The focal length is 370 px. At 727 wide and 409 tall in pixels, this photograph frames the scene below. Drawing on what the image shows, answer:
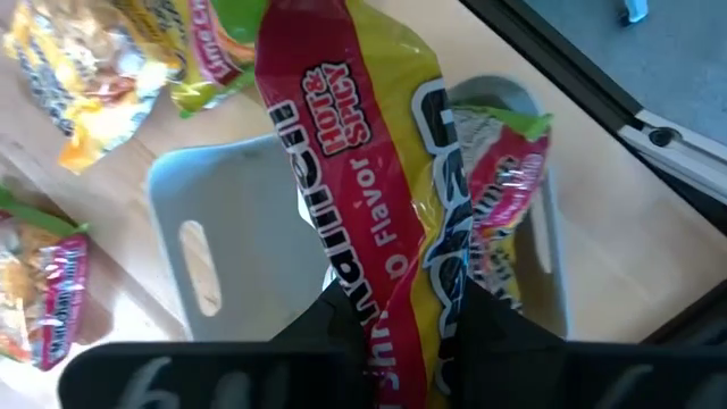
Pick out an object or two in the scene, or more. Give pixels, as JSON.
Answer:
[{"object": "clear tub", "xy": [237, 238]}]

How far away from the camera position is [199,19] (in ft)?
0.72

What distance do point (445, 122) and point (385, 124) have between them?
0.47 inches

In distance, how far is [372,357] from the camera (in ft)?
0.23

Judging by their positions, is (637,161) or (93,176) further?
(93,176)

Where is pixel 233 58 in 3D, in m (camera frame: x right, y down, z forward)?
(-0.081, -0.091, 0.223)

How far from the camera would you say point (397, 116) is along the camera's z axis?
0.07 meters

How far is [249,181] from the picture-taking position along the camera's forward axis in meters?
0.26

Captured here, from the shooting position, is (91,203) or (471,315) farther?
(91,203)

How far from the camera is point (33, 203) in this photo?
0.31 m

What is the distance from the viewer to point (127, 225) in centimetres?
29.3

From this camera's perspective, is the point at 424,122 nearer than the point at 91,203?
Yes

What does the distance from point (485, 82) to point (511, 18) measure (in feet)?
0.12

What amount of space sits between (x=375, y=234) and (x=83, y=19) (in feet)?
0.80

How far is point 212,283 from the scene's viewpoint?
0.28 m

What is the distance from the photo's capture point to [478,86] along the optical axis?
22.3 cm

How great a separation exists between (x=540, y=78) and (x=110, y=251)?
1.127ft

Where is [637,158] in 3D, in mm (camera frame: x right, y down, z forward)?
(162, -29, 217)
